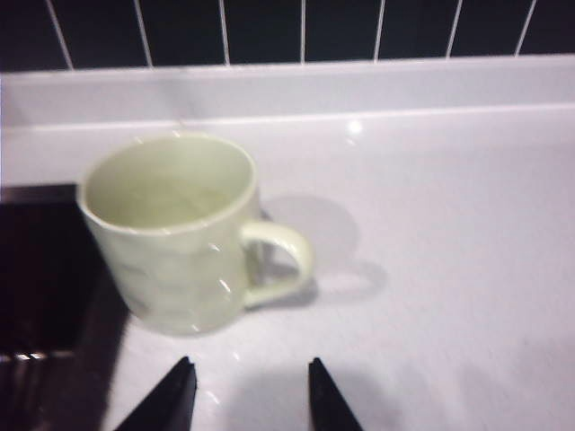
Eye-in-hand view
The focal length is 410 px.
The sideways correction needed to align the end effector with the mug is 2 in to the left.
To be level with the mug, the gripper must still advance 3 in.
